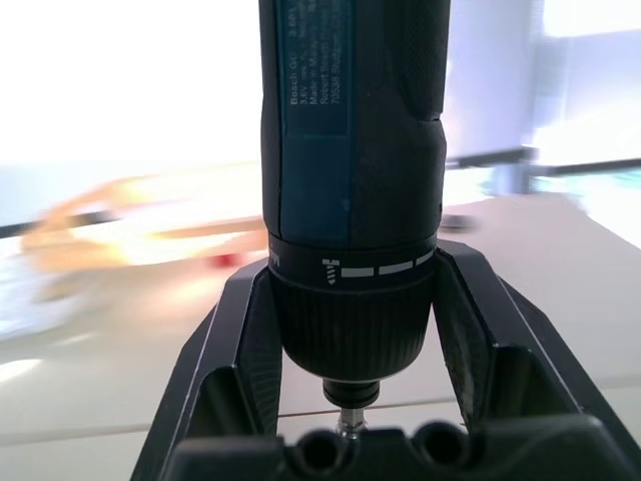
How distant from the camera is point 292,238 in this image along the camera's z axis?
2.99 inches

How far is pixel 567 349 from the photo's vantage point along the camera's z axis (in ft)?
0.205

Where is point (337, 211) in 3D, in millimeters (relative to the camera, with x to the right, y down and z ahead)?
(3, -5, 71)

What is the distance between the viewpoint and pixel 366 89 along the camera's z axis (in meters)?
0.065

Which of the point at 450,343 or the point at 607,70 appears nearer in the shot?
the point at 450,343

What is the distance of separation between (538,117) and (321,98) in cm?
92.5

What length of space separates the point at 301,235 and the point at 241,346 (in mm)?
23

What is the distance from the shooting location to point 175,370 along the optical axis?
0.210 ft

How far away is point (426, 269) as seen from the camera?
0.267 ft

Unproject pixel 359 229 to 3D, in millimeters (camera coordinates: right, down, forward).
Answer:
(7, -2, 71)

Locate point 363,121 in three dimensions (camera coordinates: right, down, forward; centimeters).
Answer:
(0.7, -2.0, 6.6)

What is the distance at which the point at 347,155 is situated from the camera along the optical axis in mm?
68

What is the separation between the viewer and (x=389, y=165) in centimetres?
6.9

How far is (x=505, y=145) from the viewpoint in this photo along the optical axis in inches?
33.55

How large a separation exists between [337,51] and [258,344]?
0.053 m

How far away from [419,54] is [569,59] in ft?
3.060

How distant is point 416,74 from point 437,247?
0.040m

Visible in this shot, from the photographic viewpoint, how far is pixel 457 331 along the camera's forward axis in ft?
0.243

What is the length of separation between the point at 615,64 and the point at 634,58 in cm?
3.6

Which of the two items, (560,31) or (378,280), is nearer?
(378,280)

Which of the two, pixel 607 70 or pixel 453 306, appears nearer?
pixel 453 306
